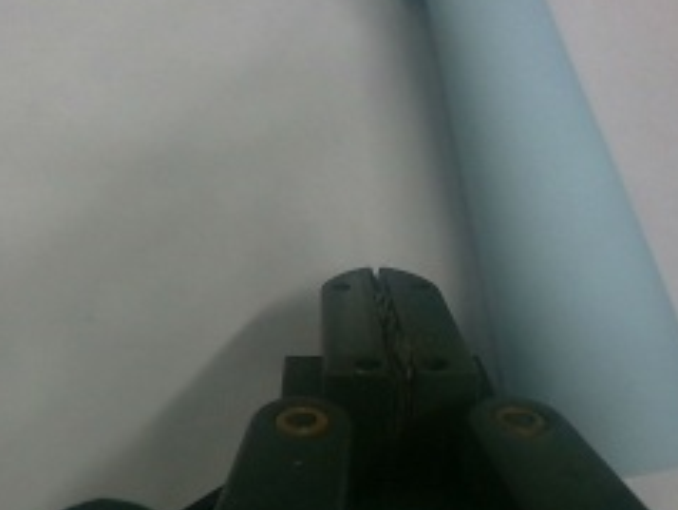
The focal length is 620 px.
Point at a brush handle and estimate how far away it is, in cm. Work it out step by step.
Position in the image: (593, 354)
Opposite edges: (478, 241), (620, 184)
Size in the image = √((620 − 478)² + (241 − 184)²) = 153 px
Physical size ≈ 2.6 cm
Distance from the camera = focal length × physical size ÷ size in the image = 620 × 2.6 ÷ 153 = 10.5 cm
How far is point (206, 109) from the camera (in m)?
0.130
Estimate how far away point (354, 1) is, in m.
0.136
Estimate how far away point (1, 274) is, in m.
0.124
